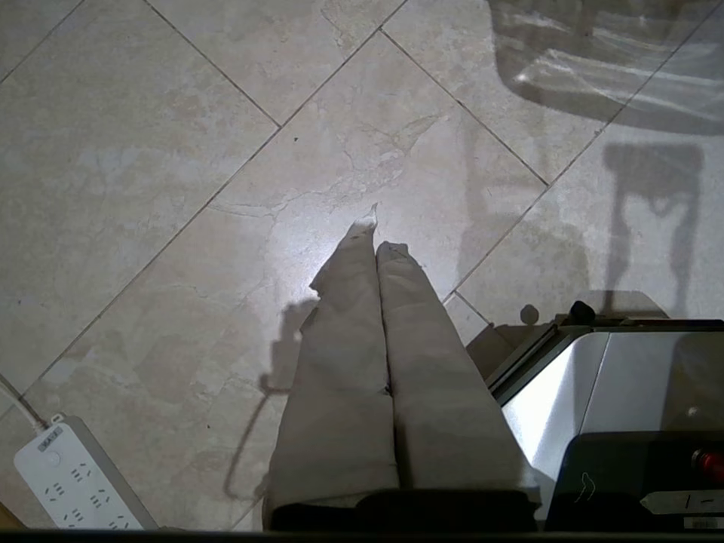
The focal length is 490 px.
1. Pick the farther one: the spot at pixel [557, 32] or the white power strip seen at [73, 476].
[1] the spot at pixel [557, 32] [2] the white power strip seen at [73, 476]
1
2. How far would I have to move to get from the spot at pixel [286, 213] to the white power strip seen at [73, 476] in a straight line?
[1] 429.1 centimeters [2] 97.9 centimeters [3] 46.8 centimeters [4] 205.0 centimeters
3
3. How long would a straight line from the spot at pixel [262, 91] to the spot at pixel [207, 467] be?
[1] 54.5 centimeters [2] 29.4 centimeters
1
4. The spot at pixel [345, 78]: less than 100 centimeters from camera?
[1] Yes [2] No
1
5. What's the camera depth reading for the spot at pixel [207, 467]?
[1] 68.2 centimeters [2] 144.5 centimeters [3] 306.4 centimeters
1
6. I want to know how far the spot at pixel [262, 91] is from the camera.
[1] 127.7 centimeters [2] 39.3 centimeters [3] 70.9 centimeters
3
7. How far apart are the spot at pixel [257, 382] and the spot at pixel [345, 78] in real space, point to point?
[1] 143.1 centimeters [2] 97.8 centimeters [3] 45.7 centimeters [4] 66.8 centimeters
3
